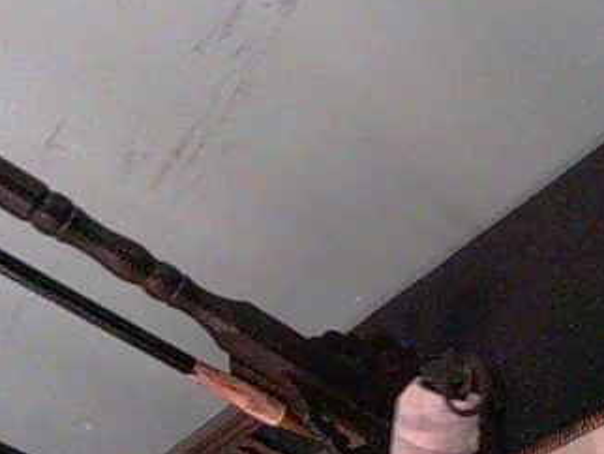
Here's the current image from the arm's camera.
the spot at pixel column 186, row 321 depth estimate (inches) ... 21
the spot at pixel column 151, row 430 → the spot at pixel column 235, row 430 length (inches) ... 14
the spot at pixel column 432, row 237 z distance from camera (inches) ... 17
